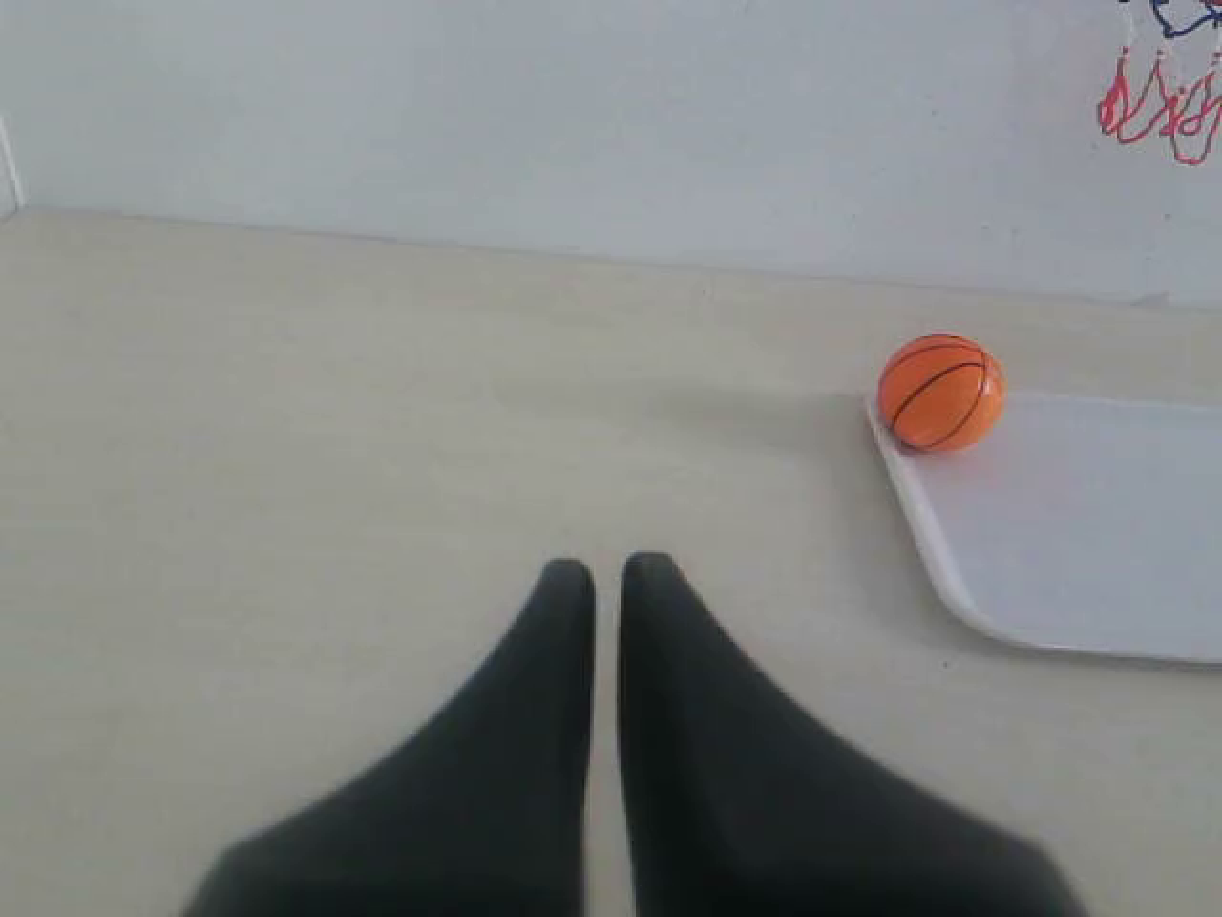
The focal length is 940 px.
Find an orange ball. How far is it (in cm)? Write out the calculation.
Location: (940, 383)
Opposite edges: (942, 335), (942, 449)
Apparent span = 449 - 335 = 114 px
Real span: about 5.7 cm
Distance from the camera = focal length * real span / apparent span = 940 * 5.7 / 114 = 47.0 cm
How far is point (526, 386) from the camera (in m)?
0.525
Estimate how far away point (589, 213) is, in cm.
65.7
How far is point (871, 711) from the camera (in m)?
0.348
